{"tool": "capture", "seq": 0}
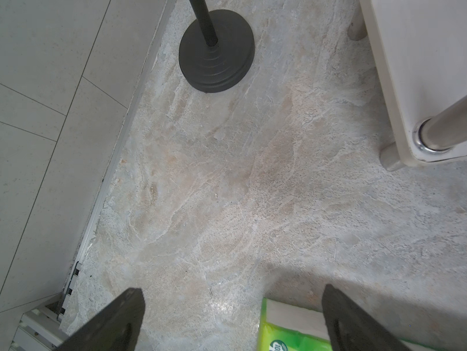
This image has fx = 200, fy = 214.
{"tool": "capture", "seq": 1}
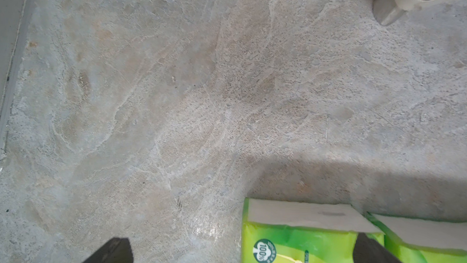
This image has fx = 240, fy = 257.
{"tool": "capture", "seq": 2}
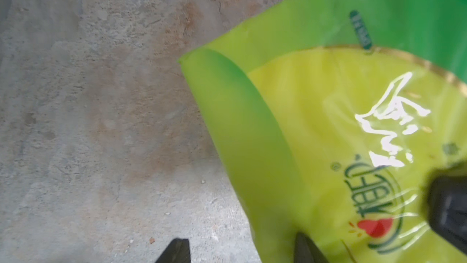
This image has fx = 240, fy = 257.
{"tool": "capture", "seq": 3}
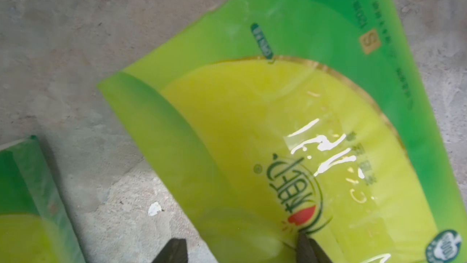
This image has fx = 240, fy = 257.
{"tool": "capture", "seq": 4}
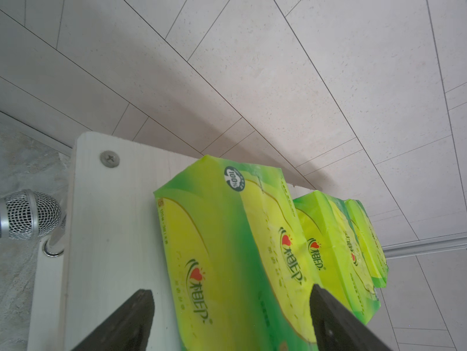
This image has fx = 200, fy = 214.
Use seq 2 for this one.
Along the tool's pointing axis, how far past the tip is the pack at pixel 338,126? approximately 10 mm
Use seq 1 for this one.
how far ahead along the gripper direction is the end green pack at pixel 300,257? approximately 40 mm
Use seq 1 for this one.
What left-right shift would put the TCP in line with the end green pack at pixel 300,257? 38 mm to the right
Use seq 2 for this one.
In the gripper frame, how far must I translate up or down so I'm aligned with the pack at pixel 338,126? 44 mm up
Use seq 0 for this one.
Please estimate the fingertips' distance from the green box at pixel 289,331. approximately 110 mm
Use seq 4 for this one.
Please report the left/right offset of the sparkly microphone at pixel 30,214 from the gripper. 211 mm to the left
